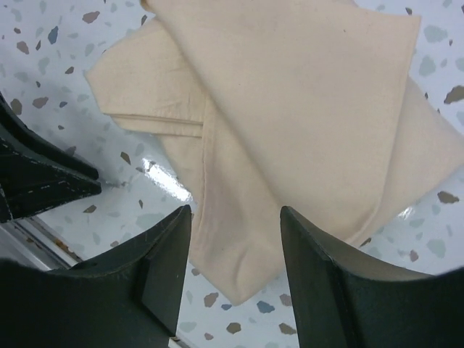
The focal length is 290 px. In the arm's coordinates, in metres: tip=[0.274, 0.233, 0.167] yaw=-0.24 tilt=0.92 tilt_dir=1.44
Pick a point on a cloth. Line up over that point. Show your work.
Cloth: pixel (278, 104)
Going straight down, the gripper lands at: (253, 203)
Error right in the picture ≈ 0.022 m
Error up in the picture ≈ 0.078 m
Picture right, in the arm's axes = (cos(yaw), sin(yaw)) = (cos(-0.24), sin(-0.24)) = (0.971, -0.238)
Picture up, in the arm's axes = (-sin(yaw), cos(yaw)) = (0.238, 0.971)
Move = error right × picture right + error up × picture up = 0.022 × (0.971, -0.238) + 0.078 × (0.238, 0.971) = (0.040, 0.071) m
New position = tip + move = (0.274, 0.233) + (0.040, 0.071) = (0.314, 0.304) m
Distance to move = √(0.040² + 0.071²) = 0.081 m
Lined up to begin with (within 0.02 m)? 0.081 ≥ 0.02, so no
